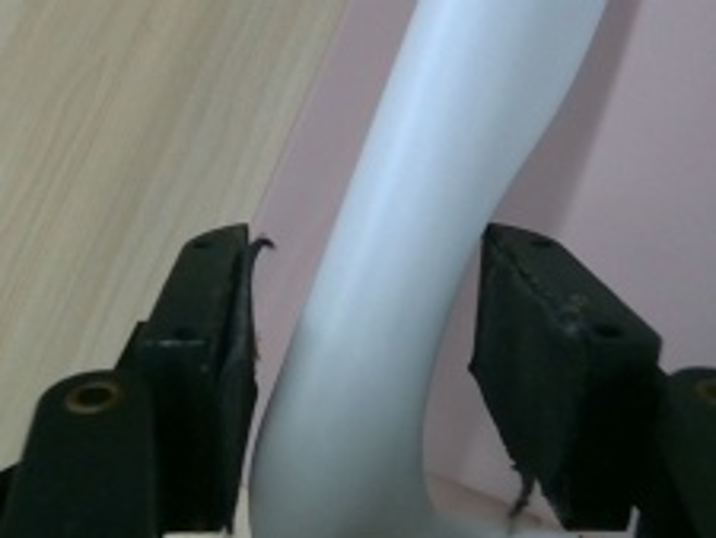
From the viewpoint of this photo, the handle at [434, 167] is 8.9cm away.
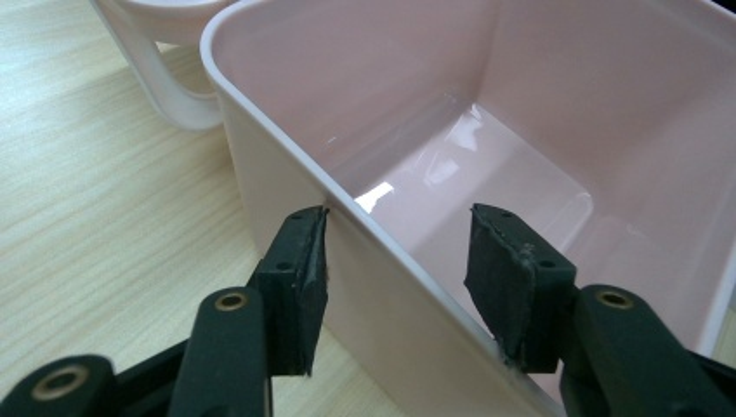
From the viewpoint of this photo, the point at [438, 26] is 22.2cm away.
